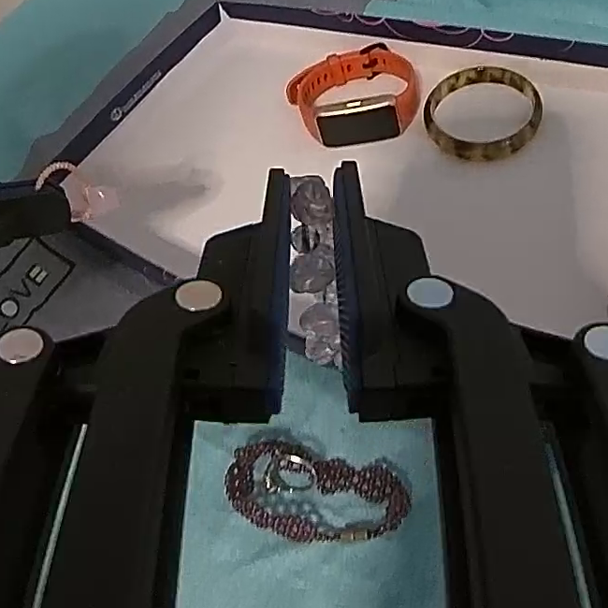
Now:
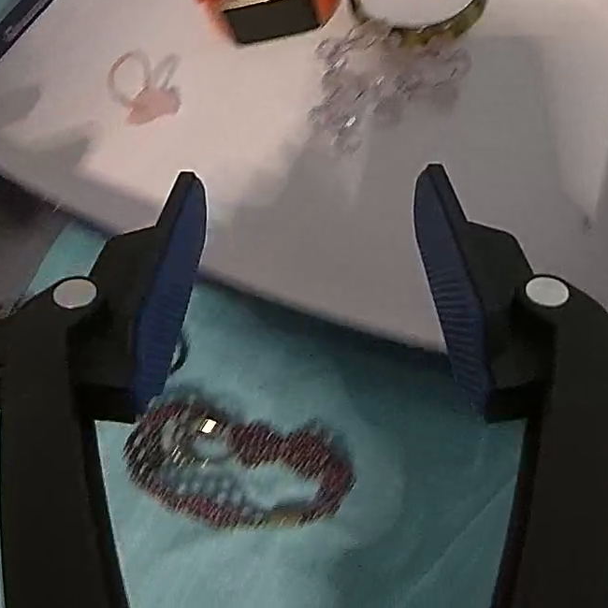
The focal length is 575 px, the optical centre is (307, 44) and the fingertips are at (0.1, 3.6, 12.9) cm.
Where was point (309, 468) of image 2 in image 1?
[376, 496]
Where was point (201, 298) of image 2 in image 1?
[293, 359]
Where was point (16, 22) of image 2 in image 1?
[121, 106]
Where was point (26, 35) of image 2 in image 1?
[128, 118]
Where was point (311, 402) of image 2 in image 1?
[381, 445]
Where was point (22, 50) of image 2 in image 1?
[125, 132]
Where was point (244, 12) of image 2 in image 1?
[335, 120]
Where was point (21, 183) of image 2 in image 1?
[122, 249]
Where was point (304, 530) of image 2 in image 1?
[369, 544]
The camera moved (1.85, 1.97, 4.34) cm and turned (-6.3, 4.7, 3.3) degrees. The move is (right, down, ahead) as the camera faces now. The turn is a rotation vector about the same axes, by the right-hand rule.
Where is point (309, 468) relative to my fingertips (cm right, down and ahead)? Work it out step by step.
Same point in image 1: (376, 496)
Lens distortion: too large to triangulate
Depth: about 12.8 cm
Right of the camera: about 0.1 cm
Down from the camera: about 11.8 cm
Offset = (right, down, depth) - fingertips = (0.1, 11.8, 12.8) - (0.1, 3.6, 12.9) = (0.0, 8.2, -0.1) cm
Between the fingers? no
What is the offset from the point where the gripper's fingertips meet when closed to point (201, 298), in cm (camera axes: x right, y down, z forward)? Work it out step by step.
Same point in image 1: (293, 359)
Lens distortion: too large to triangulate
Depth: about 17.6 cm
Right of the camera: about -3.5 cm
Down from the camera: about 8.5 cm
Offset = (right, down, depth) - fingertips = (-3.5, 8.5, 17.6) - (0.1, 3.6, 12.9) = (-3.6, 4.9, 4.7) cm
Between the fingers? no
